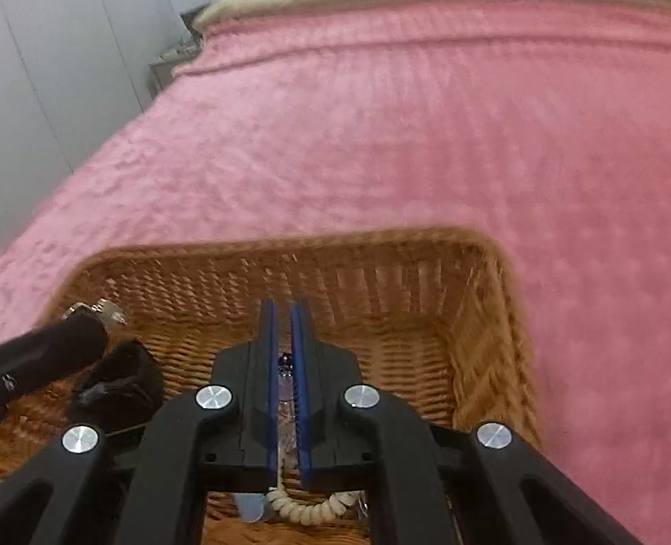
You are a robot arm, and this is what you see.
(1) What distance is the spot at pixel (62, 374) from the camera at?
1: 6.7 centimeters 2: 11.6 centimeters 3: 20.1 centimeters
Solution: 2
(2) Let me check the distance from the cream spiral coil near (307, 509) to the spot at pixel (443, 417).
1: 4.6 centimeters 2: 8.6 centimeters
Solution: 2
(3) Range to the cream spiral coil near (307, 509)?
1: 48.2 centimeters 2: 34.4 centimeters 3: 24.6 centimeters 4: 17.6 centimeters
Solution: 4
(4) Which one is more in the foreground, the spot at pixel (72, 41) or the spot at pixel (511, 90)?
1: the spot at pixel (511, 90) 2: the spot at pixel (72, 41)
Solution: 1
